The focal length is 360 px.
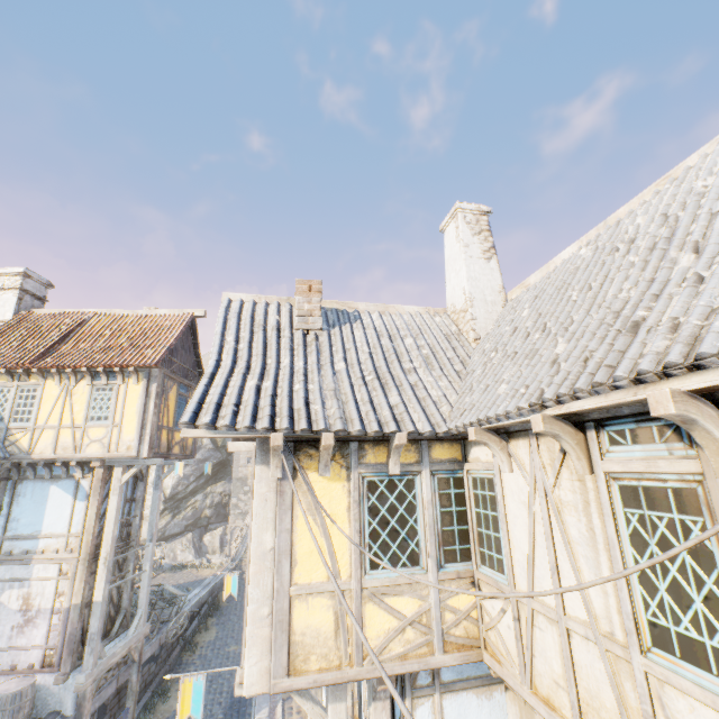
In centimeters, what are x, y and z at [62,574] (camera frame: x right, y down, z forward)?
(-921, 667, 1114)

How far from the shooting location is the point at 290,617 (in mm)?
4469

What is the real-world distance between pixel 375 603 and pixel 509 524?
2036 millimetres

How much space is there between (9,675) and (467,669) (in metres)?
13.4

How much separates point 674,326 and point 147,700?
20.2m

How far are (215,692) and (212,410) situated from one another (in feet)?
54.2

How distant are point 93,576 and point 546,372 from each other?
15.2 m

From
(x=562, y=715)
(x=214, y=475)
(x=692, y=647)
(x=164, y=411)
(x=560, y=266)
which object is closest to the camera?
(x=692, y=647)

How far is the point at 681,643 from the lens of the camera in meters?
2.52

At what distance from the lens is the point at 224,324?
21.7 feet

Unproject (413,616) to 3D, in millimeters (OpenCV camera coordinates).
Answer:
(721, 3395, 4754)

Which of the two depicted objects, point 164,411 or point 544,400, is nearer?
point 544,400

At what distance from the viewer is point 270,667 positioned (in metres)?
4.30

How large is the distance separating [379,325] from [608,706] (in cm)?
610

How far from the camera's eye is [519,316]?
6223 mm

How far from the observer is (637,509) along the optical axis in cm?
286

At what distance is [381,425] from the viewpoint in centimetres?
497

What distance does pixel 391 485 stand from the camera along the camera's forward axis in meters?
5.18

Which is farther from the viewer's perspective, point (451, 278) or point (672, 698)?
point (451, 278)

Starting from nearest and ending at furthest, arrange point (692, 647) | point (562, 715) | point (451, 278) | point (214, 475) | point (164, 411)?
point (692, 647)
point (562, 715)
point (451, 278)
point (164, 411)
point (214, 475)

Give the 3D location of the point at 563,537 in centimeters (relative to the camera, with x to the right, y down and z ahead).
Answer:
(201, 175, 354)

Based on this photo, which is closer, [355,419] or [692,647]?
[692,647]

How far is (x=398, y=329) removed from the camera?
7578 mm
